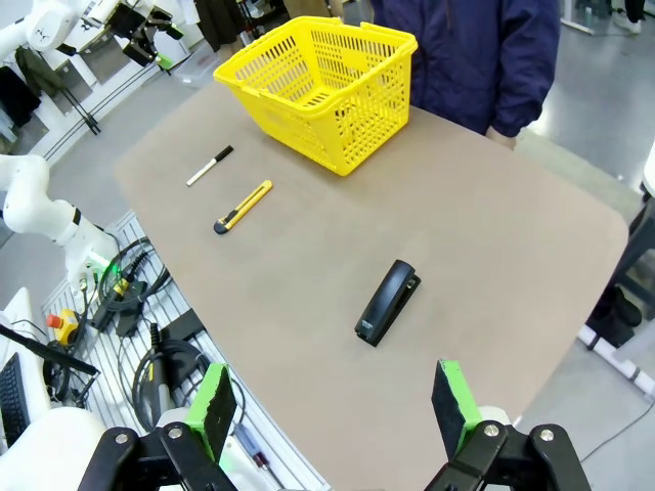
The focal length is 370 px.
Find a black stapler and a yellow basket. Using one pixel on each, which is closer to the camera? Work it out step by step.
Black stapler: at (401, 281), depth ~ 48.2 cm
Yellow basket: at (321, 82), depth ~ 83.1 cm
Compare the depths: 48.2 < 83.1
Closer: black stapler
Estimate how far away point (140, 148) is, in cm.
98.9
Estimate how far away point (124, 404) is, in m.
0.725
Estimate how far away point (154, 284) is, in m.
0.843
